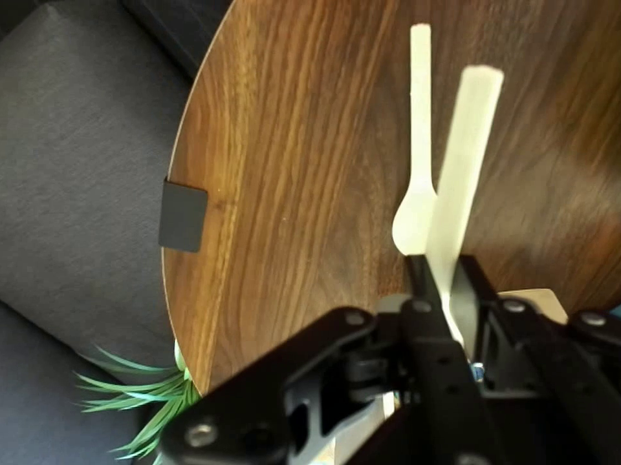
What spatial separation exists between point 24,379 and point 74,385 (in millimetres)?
110

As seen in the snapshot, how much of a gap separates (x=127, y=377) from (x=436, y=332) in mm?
1158

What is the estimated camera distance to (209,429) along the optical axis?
8.6 cm

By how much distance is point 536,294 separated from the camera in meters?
0.339

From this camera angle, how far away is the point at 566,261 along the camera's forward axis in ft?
1.076

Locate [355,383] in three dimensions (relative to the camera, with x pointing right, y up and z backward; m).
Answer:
(0.012, -0.039, -0.120)

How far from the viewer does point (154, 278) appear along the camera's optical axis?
117.6cm

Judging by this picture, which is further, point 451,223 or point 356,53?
point 356,53

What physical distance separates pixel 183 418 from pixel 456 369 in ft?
0.171

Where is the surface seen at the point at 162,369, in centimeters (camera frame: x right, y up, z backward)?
(-32.6, -30.5, -108.9)

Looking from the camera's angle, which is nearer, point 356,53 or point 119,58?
point 356,53

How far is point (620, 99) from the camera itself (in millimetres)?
264

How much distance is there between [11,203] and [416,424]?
47.02 inches

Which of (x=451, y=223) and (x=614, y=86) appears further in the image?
(x=614, y=86)

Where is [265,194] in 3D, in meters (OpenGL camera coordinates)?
(-0.029, 0.025, -0.311)

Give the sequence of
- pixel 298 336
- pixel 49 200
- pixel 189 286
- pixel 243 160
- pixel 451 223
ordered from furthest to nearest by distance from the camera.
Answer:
pixel 49 200 > pixel 189 286 > pixel 243 160 > pixel 451 223 > pixel 298 336

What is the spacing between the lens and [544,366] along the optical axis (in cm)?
9.0

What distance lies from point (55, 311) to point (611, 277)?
1.262 meters

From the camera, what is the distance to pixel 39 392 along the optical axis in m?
1.181

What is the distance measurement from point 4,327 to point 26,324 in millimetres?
54

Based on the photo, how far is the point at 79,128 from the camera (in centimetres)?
99.2

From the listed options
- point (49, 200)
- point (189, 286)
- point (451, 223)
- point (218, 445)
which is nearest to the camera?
point (218, 445)

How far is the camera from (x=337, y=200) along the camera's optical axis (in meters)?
0.312
